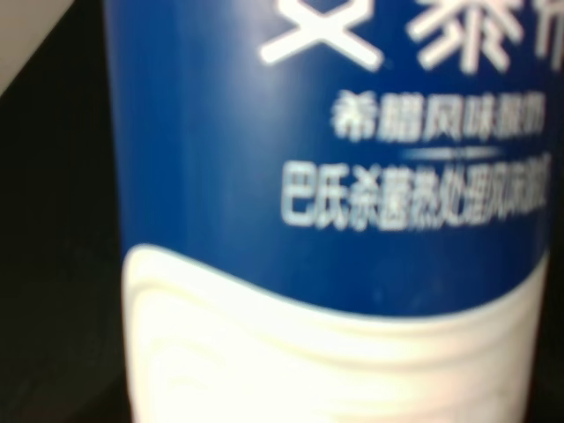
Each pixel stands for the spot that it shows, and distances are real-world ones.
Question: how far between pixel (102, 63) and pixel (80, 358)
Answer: As the crow flies, pixel (102, 63) to pixel (80, 358) is 24cm.

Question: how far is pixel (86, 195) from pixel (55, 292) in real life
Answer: Pixel (55, 292) and pixel (86, 195) sit about 7cm from each other.

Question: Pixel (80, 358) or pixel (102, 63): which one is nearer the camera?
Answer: For pixel (80, 358) versus pixel (102, 63), closer to the camera is pixel (80, 358).

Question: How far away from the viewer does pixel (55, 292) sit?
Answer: Along the camera's viewing axis, pixel (55, 292) is 39cm out.

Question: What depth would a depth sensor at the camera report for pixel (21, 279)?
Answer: The scene depth at pixel (21, 279) is 40cm.

